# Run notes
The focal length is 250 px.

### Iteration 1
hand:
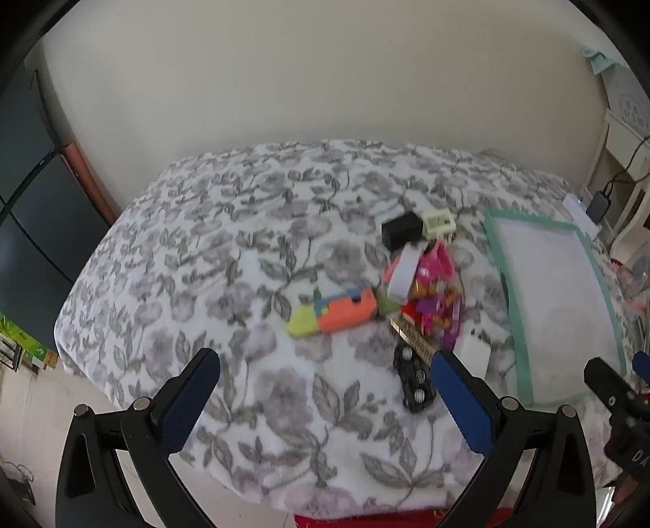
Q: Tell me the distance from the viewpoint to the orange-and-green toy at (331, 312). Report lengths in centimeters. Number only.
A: 27.7
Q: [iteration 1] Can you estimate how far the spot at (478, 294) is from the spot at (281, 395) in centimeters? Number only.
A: 27.0
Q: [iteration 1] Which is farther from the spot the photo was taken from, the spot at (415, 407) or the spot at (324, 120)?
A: spot at (324, 120)

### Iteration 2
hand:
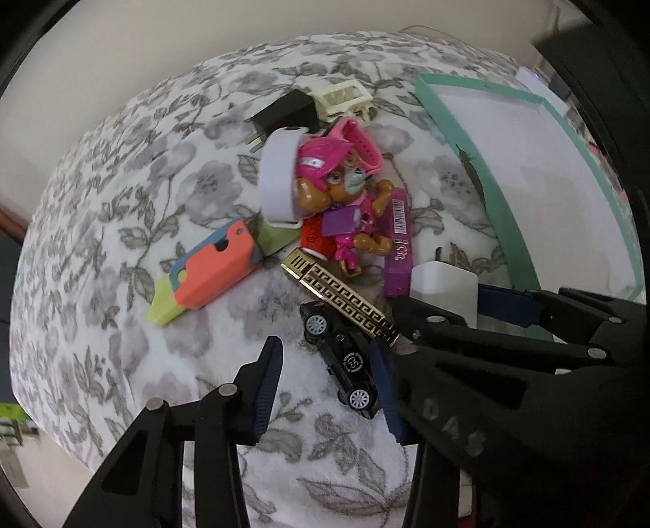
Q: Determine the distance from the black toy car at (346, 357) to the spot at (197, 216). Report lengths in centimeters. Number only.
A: 16.9
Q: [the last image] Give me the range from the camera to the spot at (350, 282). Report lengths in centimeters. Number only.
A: 16.3

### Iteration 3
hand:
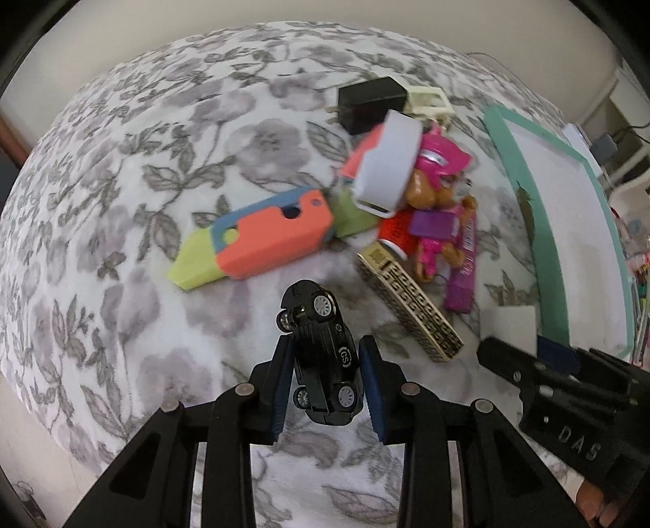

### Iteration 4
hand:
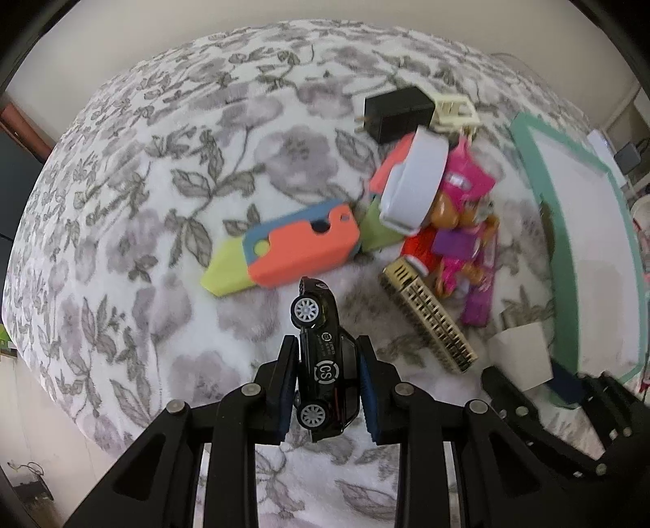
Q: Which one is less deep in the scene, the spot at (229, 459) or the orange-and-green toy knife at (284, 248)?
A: spot at (229, 459)
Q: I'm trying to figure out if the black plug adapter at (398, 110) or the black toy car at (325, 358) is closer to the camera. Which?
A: black toy car
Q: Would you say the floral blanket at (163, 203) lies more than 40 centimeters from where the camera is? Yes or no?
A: No.

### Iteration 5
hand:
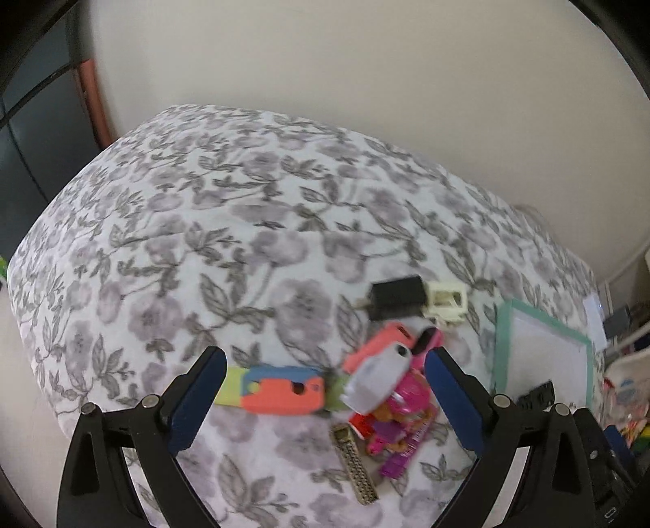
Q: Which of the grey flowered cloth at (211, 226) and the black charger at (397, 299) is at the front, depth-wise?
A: black charger
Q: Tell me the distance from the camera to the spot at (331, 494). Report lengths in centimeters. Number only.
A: 16.1
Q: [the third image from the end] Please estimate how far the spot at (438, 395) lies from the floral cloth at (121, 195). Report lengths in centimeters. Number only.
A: 29.5
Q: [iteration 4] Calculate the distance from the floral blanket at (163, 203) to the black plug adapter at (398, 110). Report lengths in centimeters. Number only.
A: 20.9
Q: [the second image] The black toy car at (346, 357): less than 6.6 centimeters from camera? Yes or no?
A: No.
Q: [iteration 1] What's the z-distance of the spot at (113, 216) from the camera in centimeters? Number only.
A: 109.7
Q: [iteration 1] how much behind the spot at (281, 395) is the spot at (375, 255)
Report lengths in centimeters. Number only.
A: 9.3
